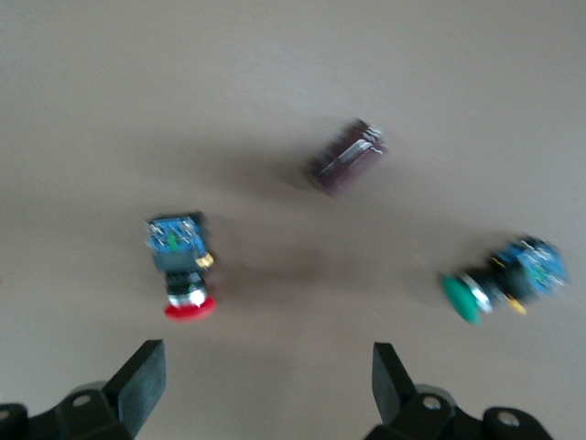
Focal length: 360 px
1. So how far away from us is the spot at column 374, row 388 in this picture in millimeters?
145 mm
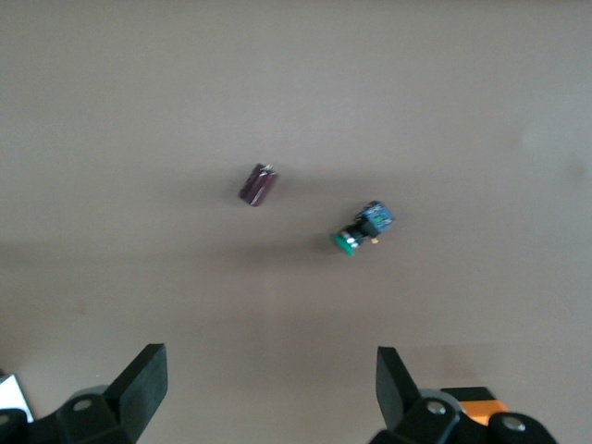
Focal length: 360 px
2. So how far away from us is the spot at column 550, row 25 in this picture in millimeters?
454 mm
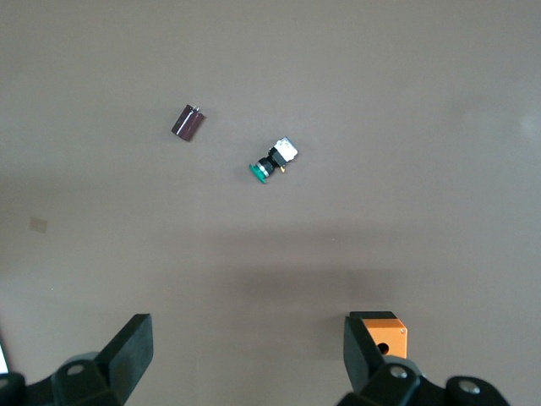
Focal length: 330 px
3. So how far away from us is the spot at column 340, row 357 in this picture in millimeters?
580 mm
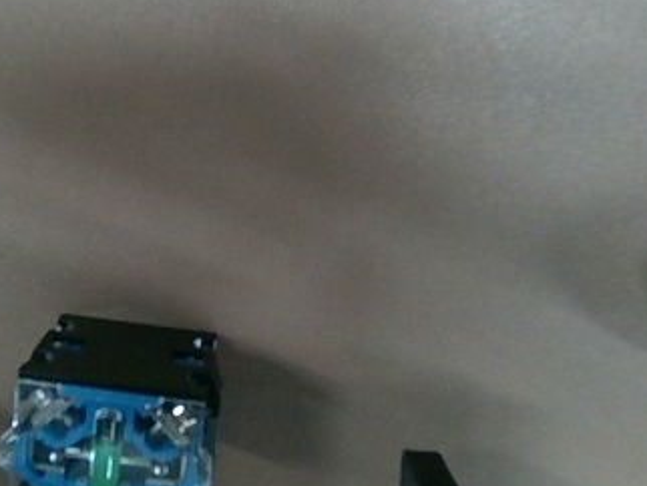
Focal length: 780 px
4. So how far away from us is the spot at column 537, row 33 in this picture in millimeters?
142 mm
